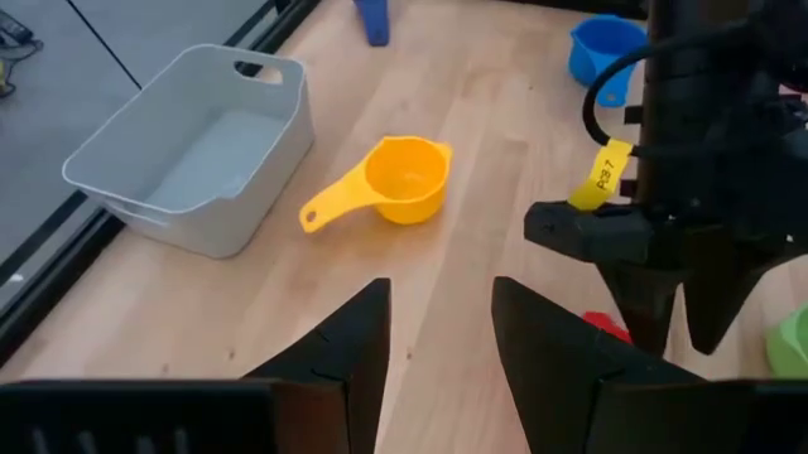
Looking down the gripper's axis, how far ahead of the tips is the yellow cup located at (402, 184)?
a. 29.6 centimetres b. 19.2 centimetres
a
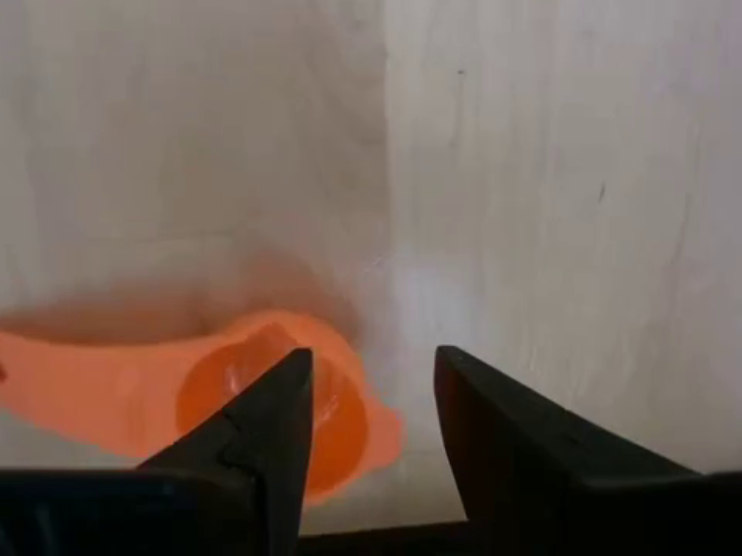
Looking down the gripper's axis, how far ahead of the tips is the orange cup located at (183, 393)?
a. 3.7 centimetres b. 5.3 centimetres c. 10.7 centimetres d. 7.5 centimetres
a
